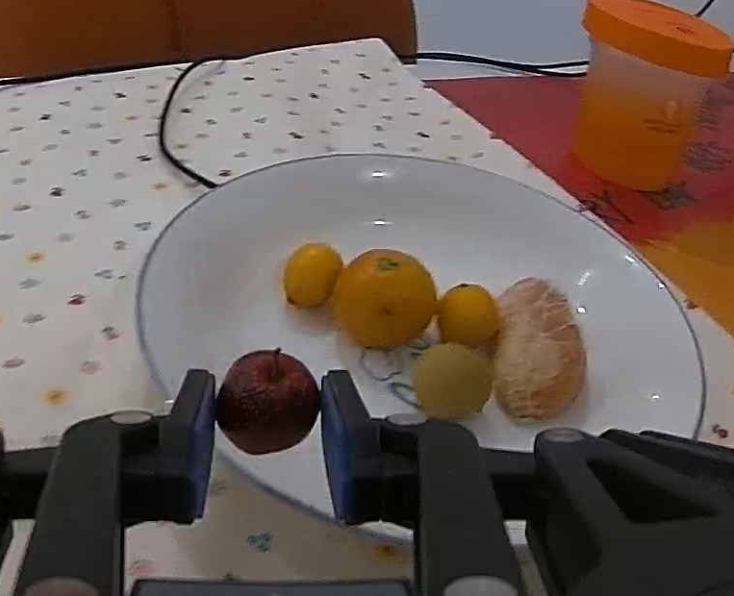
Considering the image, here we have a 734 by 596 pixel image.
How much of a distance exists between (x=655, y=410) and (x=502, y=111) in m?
0.31

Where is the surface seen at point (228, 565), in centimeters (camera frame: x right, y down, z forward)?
(-3.8, 7.8, 19.4)

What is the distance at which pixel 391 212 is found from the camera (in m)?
0.32

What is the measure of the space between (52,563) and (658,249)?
14.71 inches

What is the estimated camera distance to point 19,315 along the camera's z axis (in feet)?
0.84

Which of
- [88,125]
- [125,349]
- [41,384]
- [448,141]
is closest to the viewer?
[41,384]

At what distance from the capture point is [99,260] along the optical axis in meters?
0.29

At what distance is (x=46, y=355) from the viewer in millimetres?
243

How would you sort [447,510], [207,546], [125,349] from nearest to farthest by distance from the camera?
[447,510] → [207,546] → [125,349]

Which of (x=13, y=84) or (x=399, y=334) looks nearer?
(x=399, y=334)

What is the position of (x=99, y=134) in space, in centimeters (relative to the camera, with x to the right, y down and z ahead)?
(-15.0, -9.1, 37.6)

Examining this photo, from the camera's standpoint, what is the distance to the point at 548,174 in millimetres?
430

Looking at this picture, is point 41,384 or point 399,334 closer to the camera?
point 41,384

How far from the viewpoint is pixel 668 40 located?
36.2cm

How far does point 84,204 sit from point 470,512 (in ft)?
0.95

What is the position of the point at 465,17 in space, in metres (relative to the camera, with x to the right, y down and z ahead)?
(0.185, -0.493, 1.202)

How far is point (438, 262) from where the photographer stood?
12.36 inches

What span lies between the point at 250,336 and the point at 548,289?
119mm

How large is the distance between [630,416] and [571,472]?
0.17 m

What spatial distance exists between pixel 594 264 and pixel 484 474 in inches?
8.84

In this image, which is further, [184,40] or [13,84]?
[184,40]

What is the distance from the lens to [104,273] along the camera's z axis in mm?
285

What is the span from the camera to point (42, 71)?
0.46 metres
